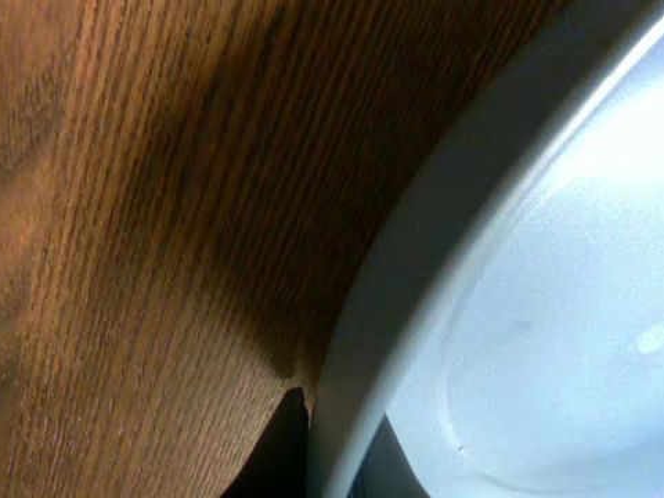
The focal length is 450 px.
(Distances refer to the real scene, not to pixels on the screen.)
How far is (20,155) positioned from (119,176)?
1.5 cm

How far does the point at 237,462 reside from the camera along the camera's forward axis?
0.108 metres

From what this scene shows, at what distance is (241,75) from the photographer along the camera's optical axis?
0.238 ft

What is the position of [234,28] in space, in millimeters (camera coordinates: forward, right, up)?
(69, -15, 35)

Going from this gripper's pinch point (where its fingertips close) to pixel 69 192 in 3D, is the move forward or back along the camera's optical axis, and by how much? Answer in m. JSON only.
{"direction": "back", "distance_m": 0.021}

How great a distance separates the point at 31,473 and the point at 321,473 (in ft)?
0.245

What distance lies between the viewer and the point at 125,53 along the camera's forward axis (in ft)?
0.221

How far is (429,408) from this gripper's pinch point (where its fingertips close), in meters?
0.029

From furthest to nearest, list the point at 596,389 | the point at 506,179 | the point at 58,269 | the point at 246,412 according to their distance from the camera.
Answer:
the point at 596,389 > the point at 246,412 > the point at 58,269 > the point at 506,179

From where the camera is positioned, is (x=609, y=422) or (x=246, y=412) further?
(x=609, y=422)

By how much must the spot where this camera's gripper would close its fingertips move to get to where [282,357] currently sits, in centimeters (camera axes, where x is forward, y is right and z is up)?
(0.3, -0.7, 1.1)

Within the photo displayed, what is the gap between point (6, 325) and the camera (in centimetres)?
8.1

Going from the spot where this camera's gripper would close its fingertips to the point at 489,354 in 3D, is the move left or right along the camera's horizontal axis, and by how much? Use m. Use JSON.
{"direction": "right", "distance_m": 0.040}

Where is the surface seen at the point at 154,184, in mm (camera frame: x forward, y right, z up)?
(77, -31, 11)

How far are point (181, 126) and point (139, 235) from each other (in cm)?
2.1

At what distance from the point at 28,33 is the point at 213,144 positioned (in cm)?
3.1

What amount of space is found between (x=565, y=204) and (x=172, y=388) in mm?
91

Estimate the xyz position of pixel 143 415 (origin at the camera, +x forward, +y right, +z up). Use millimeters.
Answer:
(96, -41, -36)

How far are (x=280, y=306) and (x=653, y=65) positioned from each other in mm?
84

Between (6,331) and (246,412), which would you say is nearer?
(6,331)

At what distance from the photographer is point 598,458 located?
0.137 meters

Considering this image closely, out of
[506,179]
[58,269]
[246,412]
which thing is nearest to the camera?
[506,179]

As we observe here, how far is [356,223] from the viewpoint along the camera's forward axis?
88 millimetres

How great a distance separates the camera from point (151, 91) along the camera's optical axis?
70 millimetres

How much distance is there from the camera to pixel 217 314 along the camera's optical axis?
0.090 m

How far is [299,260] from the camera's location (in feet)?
0.291
